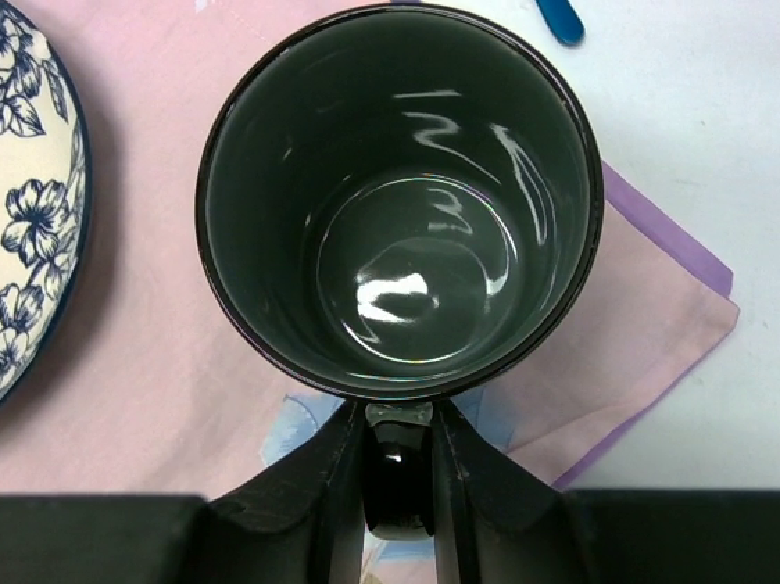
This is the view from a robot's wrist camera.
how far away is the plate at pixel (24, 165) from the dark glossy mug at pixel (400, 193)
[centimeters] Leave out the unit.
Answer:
17.1
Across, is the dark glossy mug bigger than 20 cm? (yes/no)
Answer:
No
